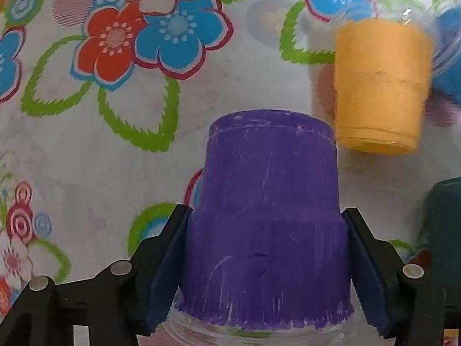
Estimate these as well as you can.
Q1. the purple cup at (269, 222), width
(Unit: mm) Roughly is fine.
A1. about 53 mm

Q2. Could you work out the distance between the floral tablecloth at (93, 136) and the purple cup at (269, 222) in mm? Roughly is fine.
A2. about 146 mm

Q3. Pick the farther one: the floral tablecloth at (93, 136) or the purple cup at (269, 222).
A3. the floral tablecloth

